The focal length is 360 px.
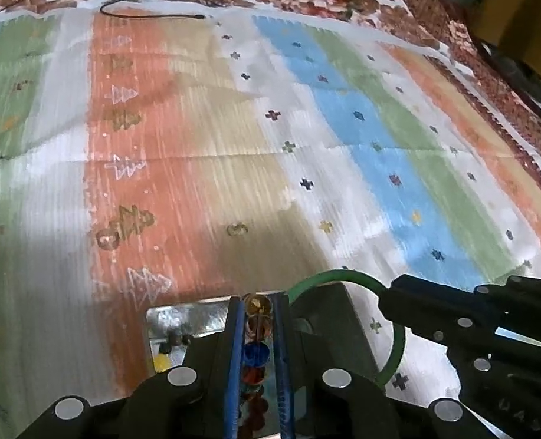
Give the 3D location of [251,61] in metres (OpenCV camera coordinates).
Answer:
(-0.030, -0.255, 0.546)

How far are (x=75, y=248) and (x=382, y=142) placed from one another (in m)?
0.420

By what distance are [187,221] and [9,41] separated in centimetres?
45.5

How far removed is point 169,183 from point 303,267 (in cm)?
15.3

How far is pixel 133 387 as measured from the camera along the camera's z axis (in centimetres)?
22.3

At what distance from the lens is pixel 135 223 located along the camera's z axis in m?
0.310

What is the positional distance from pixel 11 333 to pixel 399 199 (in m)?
0.436

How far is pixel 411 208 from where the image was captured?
1.436 feet

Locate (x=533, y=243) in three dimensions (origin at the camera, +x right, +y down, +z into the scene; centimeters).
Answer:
(44.1, 3.9, 49.1)

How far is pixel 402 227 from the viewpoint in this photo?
0.408m

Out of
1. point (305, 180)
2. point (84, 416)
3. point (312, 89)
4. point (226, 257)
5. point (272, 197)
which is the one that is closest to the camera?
point (84, 416)

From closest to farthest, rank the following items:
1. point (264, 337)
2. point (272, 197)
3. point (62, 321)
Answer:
point (264, 337) → point (62, 321) → point (272, 197)

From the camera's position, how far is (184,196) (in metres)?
0.344

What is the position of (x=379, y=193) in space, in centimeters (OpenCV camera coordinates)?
(13.4, -3.2, 43.0)

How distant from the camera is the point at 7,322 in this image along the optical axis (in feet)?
0.703

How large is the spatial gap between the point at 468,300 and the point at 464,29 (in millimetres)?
1245

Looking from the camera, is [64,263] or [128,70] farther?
[128,70]

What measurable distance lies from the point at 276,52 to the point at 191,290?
46.7cm

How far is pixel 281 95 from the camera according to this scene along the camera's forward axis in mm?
497

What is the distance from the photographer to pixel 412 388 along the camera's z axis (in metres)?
0.279

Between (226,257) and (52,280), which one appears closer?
(52,280)

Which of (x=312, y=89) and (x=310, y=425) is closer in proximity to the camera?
(x=310, y=425)

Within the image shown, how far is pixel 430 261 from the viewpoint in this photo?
1.275 ft
